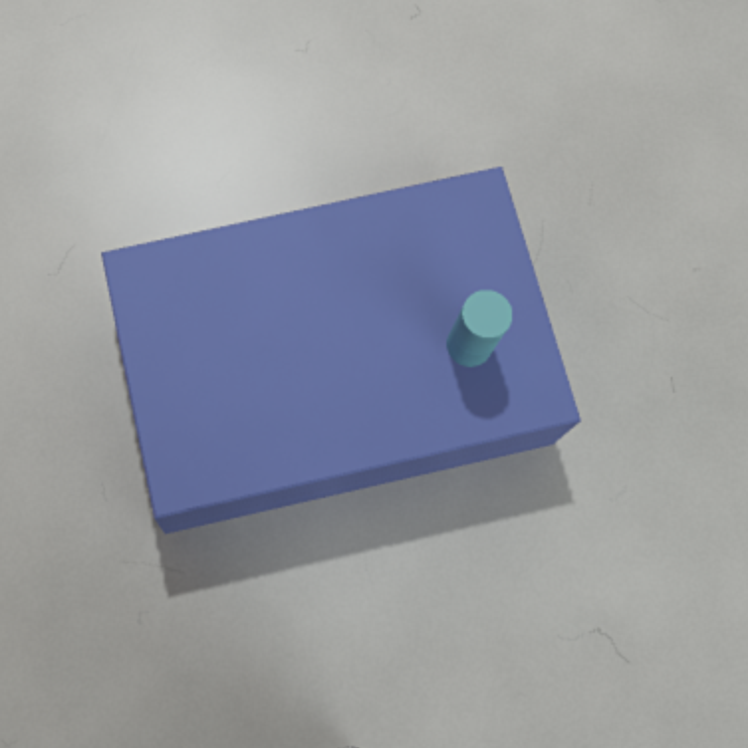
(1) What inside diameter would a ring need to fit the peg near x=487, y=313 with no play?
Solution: about 0.9 centimetres
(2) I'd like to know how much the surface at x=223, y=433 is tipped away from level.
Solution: about 0 deg
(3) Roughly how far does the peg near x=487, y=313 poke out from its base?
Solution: about 2.2 centimetres
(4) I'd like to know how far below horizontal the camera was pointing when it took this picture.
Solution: about 75 deg
